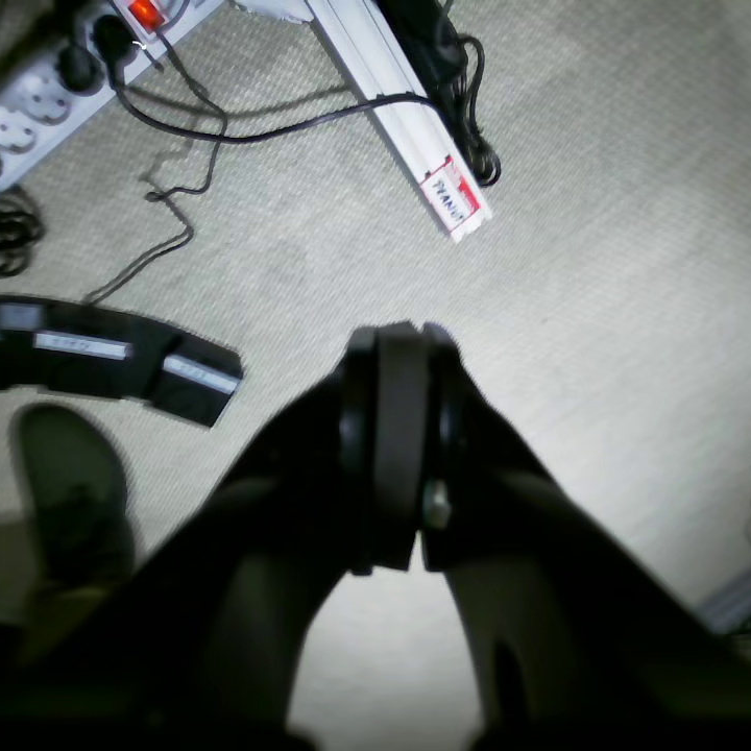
I'd like the distance from the camera to the shoe at pixel (72, 470). (in cm)
79.2

Please, the length of the shoe at pixel (72, 470), in cm?
26.4

